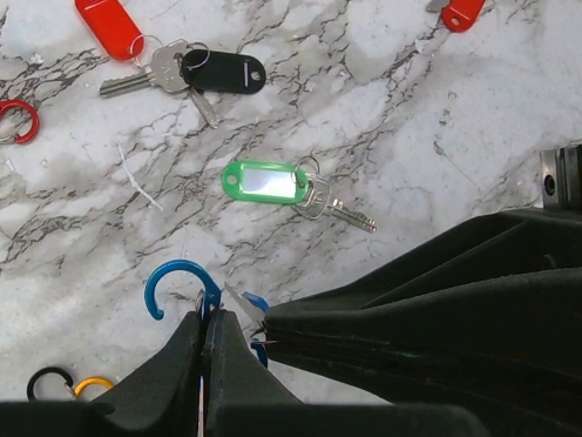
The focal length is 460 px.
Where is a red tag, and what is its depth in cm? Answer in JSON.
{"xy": [115, 29], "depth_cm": 24.7}
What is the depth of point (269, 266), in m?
0.256
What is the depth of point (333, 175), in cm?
26.6
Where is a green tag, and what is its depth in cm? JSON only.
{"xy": [248, 181], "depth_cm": 25.5}
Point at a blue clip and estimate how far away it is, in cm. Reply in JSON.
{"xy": [211, 298], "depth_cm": 14.6}
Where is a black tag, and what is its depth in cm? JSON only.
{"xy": [217, 71], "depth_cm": 25.4}
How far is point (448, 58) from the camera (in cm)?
28.5
